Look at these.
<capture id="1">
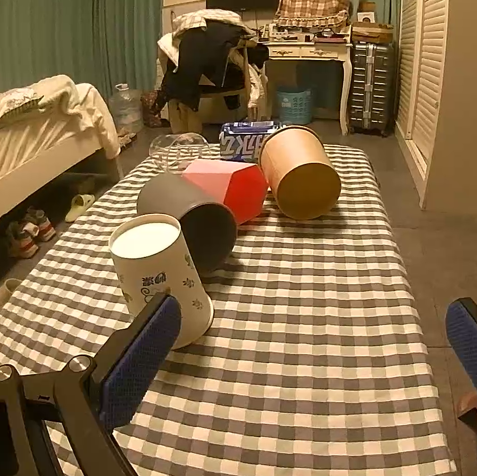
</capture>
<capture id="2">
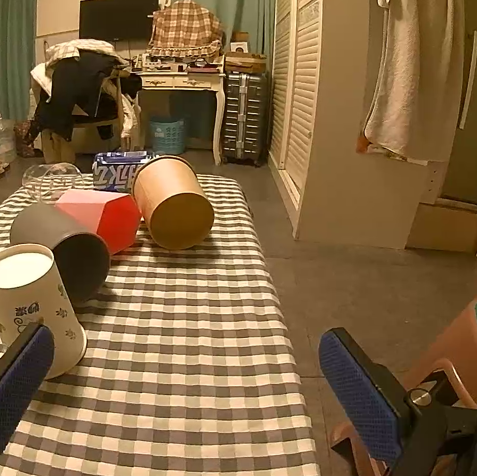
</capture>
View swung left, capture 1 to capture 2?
no
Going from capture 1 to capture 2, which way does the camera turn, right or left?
right
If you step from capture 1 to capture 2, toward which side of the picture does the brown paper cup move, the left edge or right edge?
left edge
